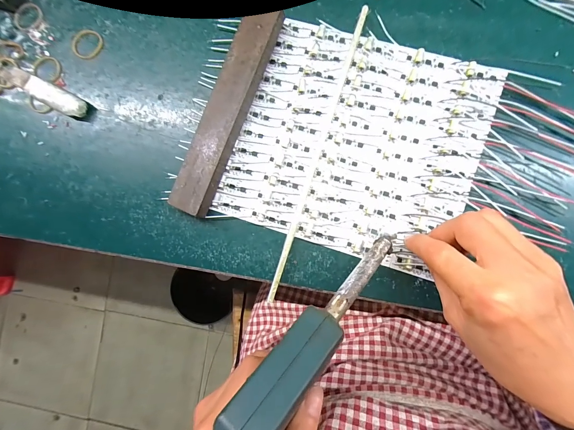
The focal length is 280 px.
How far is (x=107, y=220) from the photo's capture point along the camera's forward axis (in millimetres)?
265

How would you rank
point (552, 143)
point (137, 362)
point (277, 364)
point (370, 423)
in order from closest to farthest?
point (277, 364), point (370, 423), point (552, 143), point (137, 362)

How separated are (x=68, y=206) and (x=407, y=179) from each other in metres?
0.32

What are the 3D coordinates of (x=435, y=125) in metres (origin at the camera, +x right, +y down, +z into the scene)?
(0.134, -0.081, 0.248)

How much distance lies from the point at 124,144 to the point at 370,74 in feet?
0.79

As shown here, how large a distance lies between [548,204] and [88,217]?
421mm

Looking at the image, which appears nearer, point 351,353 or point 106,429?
point 351,353

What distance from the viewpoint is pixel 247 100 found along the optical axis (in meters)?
0.25

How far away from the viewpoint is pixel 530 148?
244 millimetres

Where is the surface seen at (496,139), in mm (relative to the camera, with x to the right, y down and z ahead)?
(186, -67, 244)

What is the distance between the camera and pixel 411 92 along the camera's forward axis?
0.25 m

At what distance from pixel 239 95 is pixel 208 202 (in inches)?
3.86

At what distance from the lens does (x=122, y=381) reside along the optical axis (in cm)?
100.8

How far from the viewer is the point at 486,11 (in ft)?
0.83

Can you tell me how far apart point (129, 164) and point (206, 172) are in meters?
0.09

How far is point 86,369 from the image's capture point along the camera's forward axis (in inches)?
39.23

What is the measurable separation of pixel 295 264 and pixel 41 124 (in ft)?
0.93

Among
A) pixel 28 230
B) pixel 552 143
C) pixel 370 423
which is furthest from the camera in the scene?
pixel 28 230

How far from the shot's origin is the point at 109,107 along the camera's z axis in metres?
0.27

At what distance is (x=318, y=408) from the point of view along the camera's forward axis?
0.19m

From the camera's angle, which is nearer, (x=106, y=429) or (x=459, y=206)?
(x=459, y=206)

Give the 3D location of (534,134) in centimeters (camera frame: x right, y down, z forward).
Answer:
(21.8, -7.1, 24.2)

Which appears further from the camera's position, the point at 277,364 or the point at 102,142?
the point at 102,142
